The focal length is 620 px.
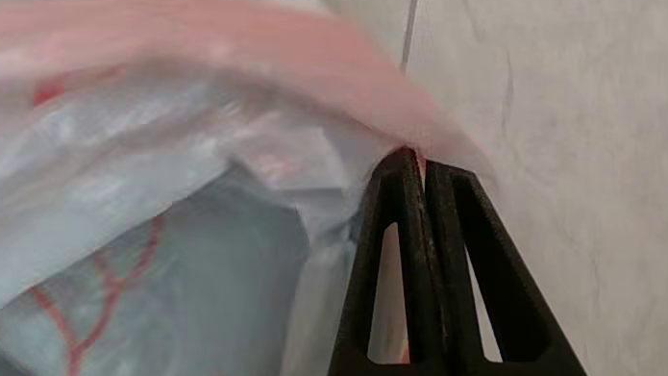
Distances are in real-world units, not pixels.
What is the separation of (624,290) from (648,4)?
0.18m

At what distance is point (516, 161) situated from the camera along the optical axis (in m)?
0.38

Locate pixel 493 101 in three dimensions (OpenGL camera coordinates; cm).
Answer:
(9.8, 5.3, -37.7)

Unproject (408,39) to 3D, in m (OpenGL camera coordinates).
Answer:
(0.046, 0.091, -0.380)

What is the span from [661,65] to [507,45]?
0.10 metres

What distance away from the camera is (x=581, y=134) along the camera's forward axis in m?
0.37

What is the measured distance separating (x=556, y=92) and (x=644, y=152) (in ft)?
0.22

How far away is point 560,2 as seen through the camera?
371 mm

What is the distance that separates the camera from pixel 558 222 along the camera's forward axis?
379mm

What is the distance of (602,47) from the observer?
37.1 cm

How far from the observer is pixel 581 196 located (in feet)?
1.23

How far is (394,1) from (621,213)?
192mm

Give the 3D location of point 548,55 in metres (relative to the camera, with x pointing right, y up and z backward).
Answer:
(0.131, 0.081, -0.373)

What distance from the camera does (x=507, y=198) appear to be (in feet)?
1.25

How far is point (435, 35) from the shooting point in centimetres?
37.8

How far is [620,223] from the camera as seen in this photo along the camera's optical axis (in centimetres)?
37.6
